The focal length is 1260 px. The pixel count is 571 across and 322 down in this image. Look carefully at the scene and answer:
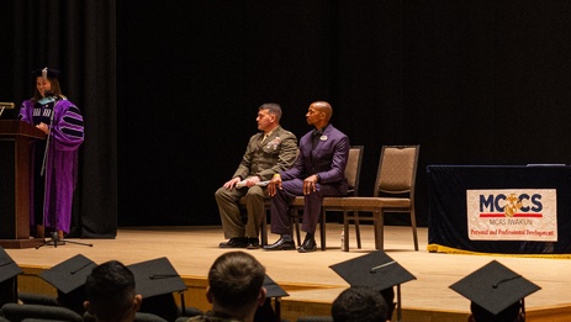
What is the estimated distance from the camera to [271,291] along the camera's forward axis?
4.38 meters

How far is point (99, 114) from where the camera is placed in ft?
35.6

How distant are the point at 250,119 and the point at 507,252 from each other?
4.67m

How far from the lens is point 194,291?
6582mm

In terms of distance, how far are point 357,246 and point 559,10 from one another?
10.5 ft

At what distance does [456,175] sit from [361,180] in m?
3.56

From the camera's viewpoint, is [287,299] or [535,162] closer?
[287,299]

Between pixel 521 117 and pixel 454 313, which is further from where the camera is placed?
pixel 521 117

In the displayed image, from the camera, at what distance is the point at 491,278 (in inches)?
139

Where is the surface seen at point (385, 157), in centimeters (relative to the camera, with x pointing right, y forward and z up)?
(76, 960, 3)

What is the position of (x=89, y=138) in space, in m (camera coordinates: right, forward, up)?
(-1.64, 10.77, 0.19)

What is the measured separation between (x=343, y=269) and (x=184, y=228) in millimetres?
8164

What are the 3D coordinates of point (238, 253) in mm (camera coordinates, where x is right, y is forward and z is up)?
(-128, 3524, -255)

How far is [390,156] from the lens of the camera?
31.3 ft

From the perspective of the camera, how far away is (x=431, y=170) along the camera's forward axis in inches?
342

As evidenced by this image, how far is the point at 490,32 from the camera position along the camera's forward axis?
11.4m

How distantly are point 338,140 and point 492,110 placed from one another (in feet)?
9.47

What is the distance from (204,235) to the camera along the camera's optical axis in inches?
438

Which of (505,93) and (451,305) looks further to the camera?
(505,93)

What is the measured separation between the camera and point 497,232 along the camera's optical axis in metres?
8.40

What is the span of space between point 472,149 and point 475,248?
3.19m
